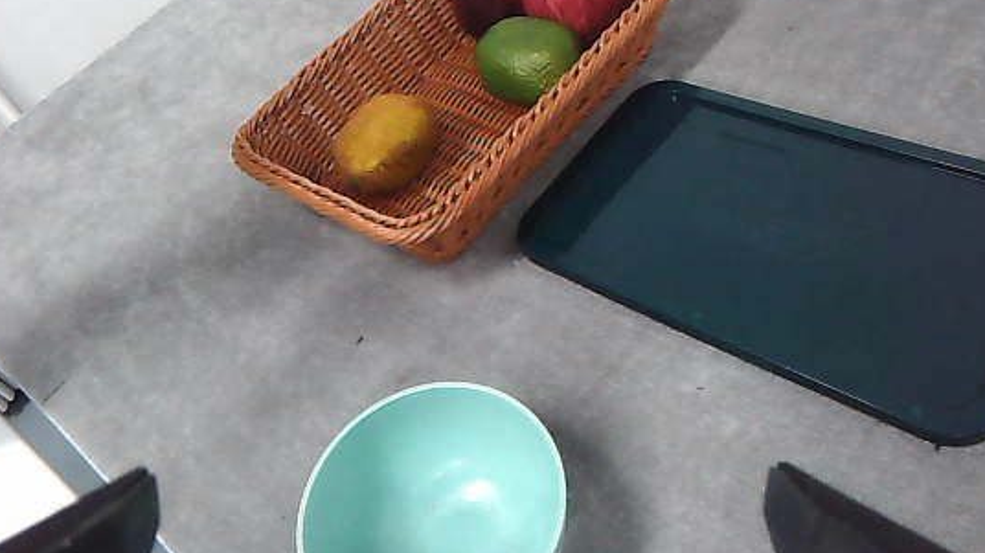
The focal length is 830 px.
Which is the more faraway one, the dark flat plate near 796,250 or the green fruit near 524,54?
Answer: green fruit
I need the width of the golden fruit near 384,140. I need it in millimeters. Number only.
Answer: 70
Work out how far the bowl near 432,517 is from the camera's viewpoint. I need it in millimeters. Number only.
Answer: 399
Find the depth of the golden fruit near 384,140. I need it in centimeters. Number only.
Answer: 51.5
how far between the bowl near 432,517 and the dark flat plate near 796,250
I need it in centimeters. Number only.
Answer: 23.5
